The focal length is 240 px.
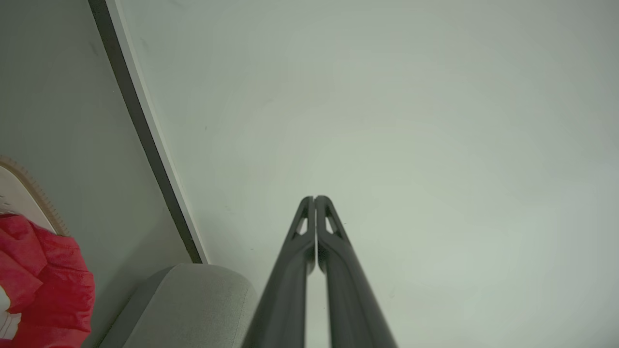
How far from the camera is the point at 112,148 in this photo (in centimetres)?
56.9

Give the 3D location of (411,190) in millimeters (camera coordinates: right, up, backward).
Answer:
(312, -21, -733)

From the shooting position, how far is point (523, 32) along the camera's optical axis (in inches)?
19.47

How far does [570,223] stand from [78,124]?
1.452 m

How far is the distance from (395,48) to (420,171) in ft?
1.124

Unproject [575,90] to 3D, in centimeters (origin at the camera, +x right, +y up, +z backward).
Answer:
(65.4, 23.2, -55.0)

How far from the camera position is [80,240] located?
48.7cm

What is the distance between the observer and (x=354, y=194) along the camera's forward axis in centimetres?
74.8

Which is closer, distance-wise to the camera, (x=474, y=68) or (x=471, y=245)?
(x=474, y=68)

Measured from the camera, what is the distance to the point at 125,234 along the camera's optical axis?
0.611 metres

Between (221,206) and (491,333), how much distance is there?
4.888ft

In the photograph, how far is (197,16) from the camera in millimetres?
499

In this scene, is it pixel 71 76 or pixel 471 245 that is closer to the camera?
pixel 71 76

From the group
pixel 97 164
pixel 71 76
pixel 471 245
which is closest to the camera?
pixel 71 76

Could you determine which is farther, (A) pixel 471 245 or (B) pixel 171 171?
(A) pixel 471 245

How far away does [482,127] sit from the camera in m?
0.615

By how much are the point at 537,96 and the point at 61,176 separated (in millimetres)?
1085

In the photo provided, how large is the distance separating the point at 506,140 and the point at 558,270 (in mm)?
738

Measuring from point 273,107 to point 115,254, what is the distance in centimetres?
55.2

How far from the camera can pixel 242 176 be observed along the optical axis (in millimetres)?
720

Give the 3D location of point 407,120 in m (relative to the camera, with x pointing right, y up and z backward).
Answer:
(0.251, 0.165, -0.615)

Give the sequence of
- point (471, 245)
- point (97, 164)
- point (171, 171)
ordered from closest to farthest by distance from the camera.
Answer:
1. point (97, 164)
2. point (171, 171)
3. point (471, 245)

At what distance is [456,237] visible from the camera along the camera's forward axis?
832mm
